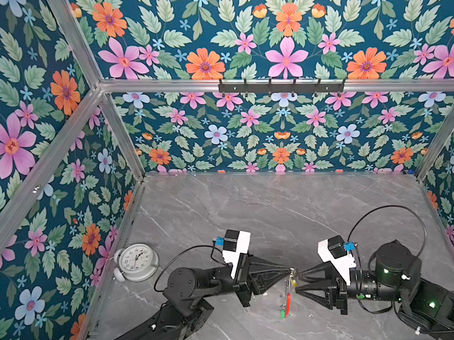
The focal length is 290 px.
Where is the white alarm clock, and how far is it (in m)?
(133, 262), 0.927 m
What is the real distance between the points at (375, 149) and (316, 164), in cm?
24.0
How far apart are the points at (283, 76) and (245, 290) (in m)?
0.699
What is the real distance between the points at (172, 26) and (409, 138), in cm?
91.0
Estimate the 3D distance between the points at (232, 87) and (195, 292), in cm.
66.4
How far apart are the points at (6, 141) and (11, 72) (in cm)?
15.5
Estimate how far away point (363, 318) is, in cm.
86.5
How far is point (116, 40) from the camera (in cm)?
85.3
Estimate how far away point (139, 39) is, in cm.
85.1
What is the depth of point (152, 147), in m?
1.164
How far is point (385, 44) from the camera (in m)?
0.862
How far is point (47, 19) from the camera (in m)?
0.758
